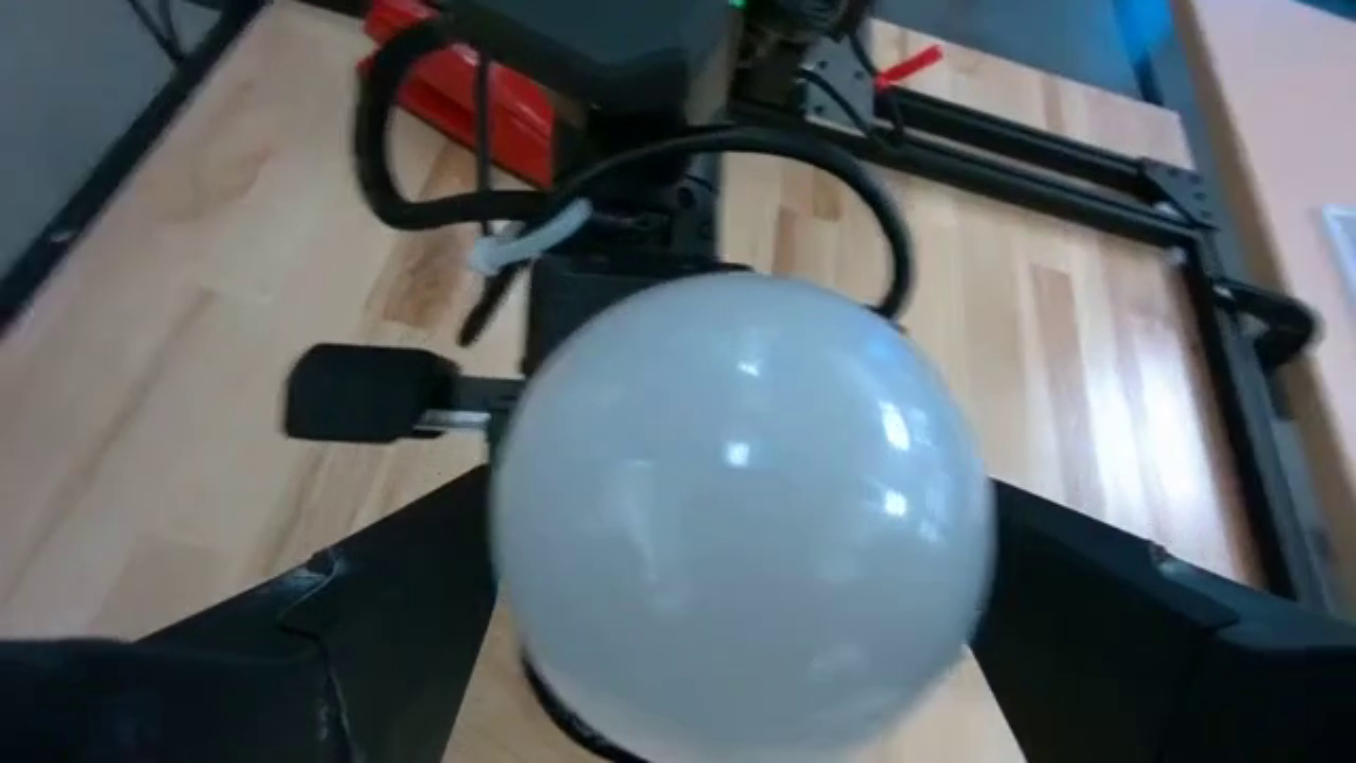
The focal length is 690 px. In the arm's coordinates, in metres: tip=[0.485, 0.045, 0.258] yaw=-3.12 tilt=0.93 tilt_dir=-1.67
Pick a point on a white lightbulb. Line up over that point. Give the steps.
White lightbulb: pixel (742, 499)
Spot straight below the gripper: (742, 491)
Gap right in the image ~ -0.008 m
Gap up in the image ~ -0.014 m
Image right, in the arm's axes = (cos(yaw), sin(yaw)) = (cos(-3.12), sin(-3.12)) = (-1.000, -0.022)
Image up, in the arm's axes = (-sin(yaw), cos(yaw)) = (0.022, -1.000)
Move = gap right * image right + gap up * image up = -0.008 * (-1.000, -0.022) + (-0.014) * (0.022, -1.000) = (0.008, 0.014) m
New position = tip + move = (0.485, 0.045) + (0.008, 0.014) = (0.493, 0.059) m
Distance to move = sqrt(0.008**2 + 0.014**2) = 0.016 m
Lined up before the move (within 0.02 m)? 0.016 < 0.02, so yes
